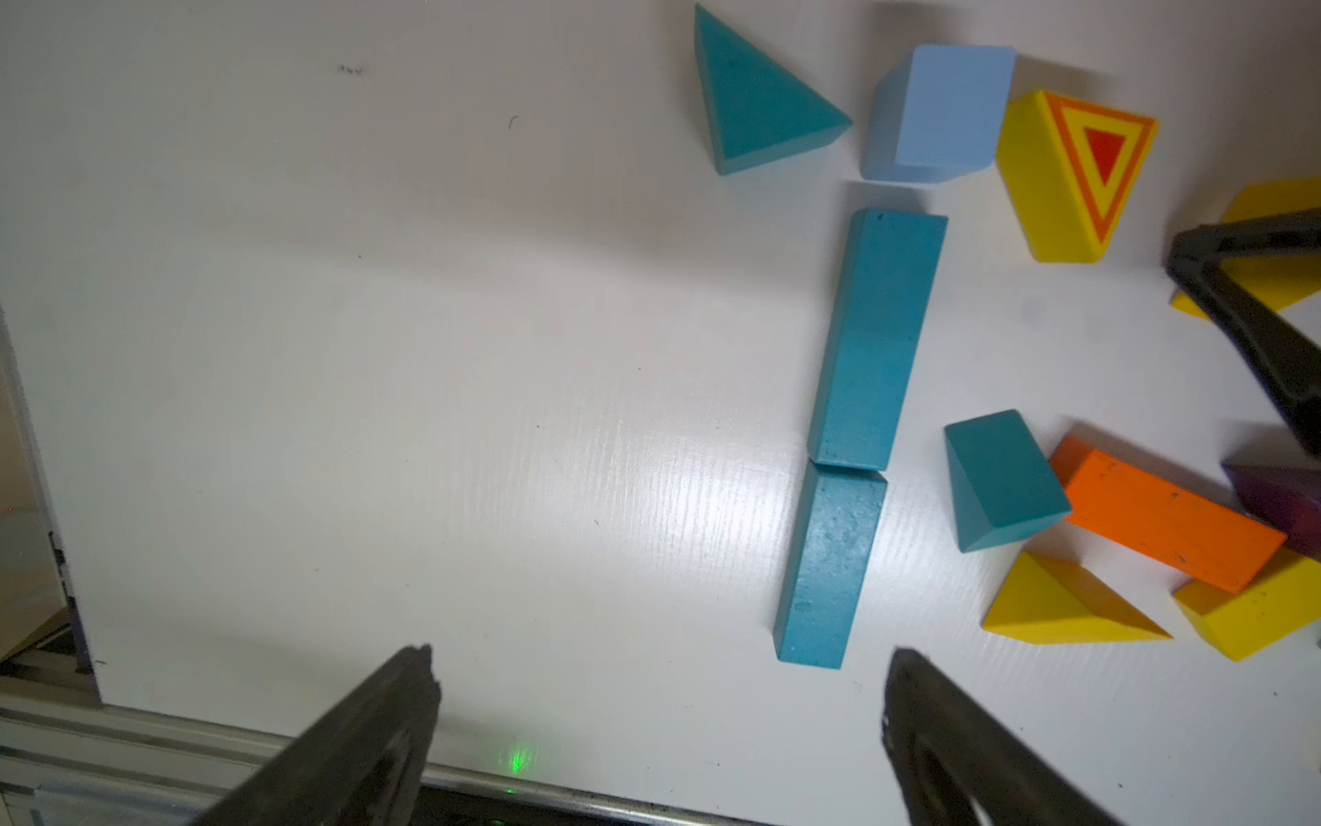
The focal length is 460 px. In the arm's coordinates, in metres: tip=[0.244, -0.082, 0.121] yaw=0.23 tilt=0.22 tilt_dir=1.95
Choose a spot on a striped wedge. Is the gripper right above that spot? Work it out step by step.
Striped wedge: pixel (1078, 173)
Where the gripper would land: (668, 465)
Gap right in the image: about 0.126 m
Gap up in the image: about 0.103 m
Image right, in the arm's axes = (cos(yaw), sin(yaw)) = (cos(0.23), sin(0.23)) = (0.974, 0.228)
Image up, in the arm's axes = (-sin(yaw), cos(yaw)) = (-0.228, 0.974)
Move = gap right * image right + gap up * image up = 0.126 * (0.974, 0.228) + 0.103 * (-0.228, 0.974) = (0.099, 0.129) m
Target = tip + move = (0.244, -0.082) + (0.099, 0.129) = (0.343, 0.047) m
Length of the move = sqrt(0.099^2 + 0.129^2) = 0.163 m
Lined up (within 0.02 m)? 0.163 >= 0.02, so no
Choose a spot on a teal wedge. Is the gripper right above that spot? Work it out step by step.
Teal wedge: pixel (757, 99)
Where the gripper would land: (668, 465)
Gap right in the image: about 0.028 m
Gap up in the image: about 0.124 m
Image right, in the arm's axes = (cos(yaw), sin(yaw)) = (cos(0.23), sin(0.23)) = (0.974, 0.228)
Image up, in the arm's axes = (-sin(yaw), cos(yaw)) = (-0.228, 0.974)
Move = gap right * image right + gap up * image up = 0.028 * (0.974, 0.228) + 0.124 * (-0.228, 0.974) = (-0.001, 0.127) m
Target = tip + move = (0.244, -0.082) + (-0.001, 0.127) = (0.243, 0.045) m
Length of the move = sqrt((-0.001)^2 + 0.127^2) = 0.127 m
Lined up (within 0.02 m)? 0.127 >= 0.02, so no
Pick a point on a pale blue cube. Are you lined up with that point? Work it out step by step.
Pale blue cube: pixel (944, 107)
Where the gripper would land: (668, 465)
Gap right in the image: about 0.083 m
Gap up in the image: about 0.120 m
Image right, in the arm's axes = (cos(yaw), sin(yaw)) = (cos(0.23), sin(0.23)) = (0.974, 0.228)
Image up, in the arm's axes = (-sin(yaw), cos(yaw)) = (-0.228, 0.974)
Move = gap right * image right + gap up * image up = 0.083 * (0.974, 0.228) + 0.120 * (-0.228, 0.974) = (0.053, 0.136) m
Target = tip + move = (0.244, -0.082) + (0.053, 0.136) = (0.297, 0.054) m
Length of the move = sqrt(0.053^2 + 0.136^2) = 0.146 m
Lined up (within 0.02 m)? 0.146 >= 0.02, so no
